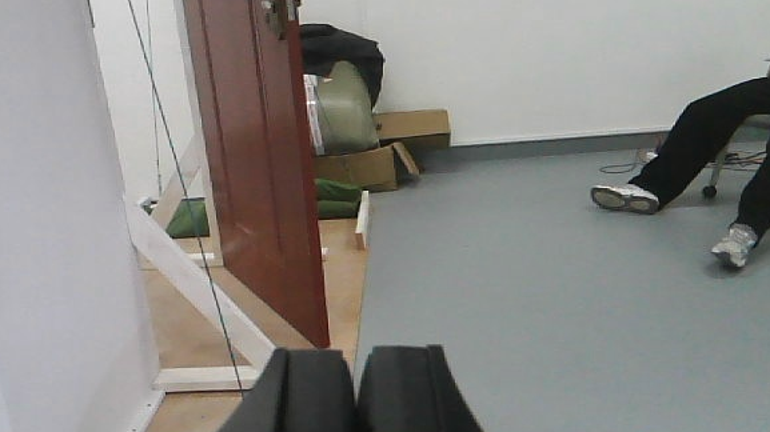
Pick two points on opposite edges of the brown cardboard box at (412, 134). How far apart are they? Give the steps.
Physical size ≈ 22.3 cm
Opposite edges: (411, 110), (413, 149)
Size in the image = sqrt((413 - 411)^2 + (149 - 110)^2) = 39 px
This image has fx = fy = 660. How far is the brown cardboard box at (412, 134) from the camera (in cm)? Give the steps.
Depth = focal length * physical size / size in the image = 660 * 22.3 / 39 = 377.4 cm
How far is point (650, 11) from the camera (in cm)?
372.2
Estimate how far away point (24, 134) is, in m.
1.256
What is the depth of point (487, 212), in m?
3.112
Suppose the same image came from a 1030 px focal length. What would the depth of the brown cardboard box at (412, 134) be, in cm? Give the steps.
Depth = focal length * physical size / size in the image = 1030 * 22.3 / 39 = 588.9 cm
